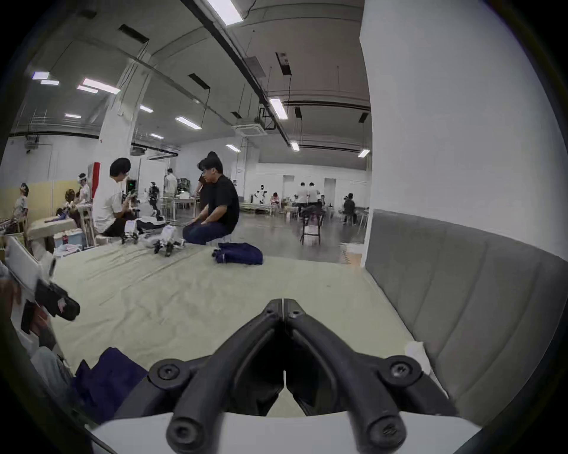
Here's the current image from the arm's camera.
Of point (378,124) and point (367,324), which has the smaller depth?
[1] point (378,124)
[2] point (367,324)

2

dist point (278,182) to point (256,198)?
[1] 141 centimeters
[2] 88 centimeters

1

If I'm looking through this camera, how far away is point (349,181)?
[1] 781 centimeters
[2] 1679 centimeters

1

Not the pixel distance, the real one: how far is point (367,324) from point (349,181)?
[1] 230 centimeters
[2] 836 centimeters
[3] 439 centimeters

2

